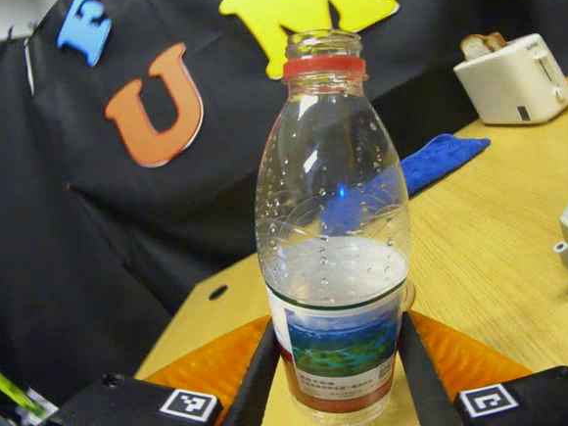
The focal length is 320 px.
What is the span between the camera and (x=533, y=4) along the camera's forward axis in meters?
0.390

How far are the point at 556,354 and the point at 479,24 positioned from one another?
749mm

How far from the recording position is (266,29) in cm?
55.8

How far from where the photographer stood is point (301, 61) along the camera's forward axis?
0.308 ft

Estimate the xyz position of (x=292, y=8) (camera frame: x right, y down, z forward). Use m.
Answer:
(-0.005, -0.491, 0.535)

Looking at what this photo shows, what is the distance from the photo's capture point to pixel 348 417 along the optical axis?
127 mm

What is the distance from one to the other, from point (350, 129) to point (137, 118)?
731mm

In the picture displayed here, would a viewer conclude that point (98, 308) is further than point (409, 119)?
Yes

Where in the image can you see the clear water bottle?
(331, 243)

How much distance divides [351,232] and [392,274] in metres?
0.025

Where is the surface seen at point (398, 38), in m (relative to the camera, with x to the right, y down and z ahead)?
(0.223, -0.413, 0.525)

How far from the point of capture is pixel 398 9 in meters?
0.505

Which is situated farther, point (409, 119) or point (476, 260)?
point (409, 119)

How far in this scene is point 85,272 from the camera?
0.708 metres

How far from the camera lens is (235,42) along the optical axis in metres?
0.585

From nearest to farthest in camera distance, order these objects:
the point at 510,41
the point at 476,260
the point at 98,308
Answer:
the point at 476,260 → the point at 510,41 → the point at 98,308

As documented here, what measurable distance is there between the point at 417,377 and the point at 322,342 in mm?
40

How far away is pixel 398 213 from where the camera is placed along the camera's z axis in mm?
103
